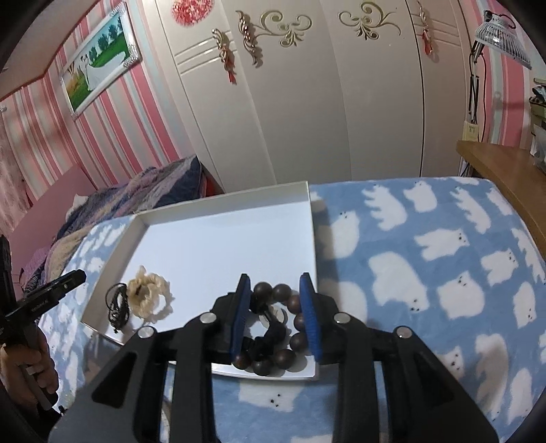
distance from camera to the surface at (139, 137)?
Approximately 161.1cm.
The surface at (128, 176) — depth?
The depth is 193.6cm.
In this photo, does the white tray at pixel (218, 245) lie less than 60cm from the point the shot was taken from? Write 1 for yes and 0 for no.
1
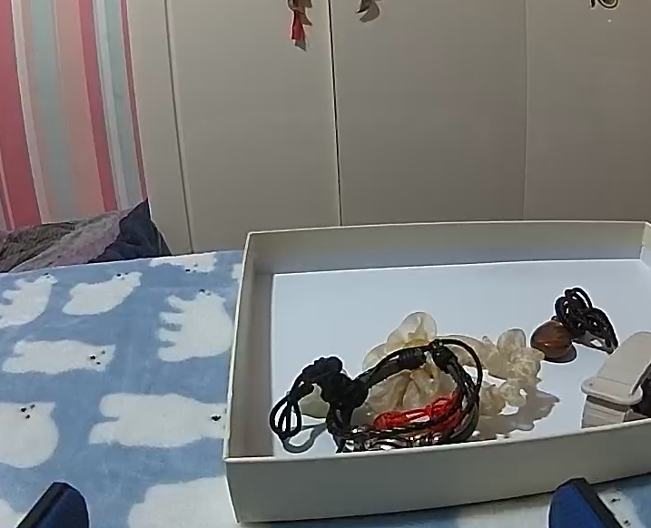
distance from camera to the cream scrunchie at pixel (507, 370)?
Approximately 25.1cm.
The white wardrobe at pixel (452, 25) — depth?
The depth is 102.9cm.
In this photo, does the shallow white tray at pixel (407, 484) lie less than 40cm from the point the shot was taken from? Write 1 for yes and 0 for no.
1
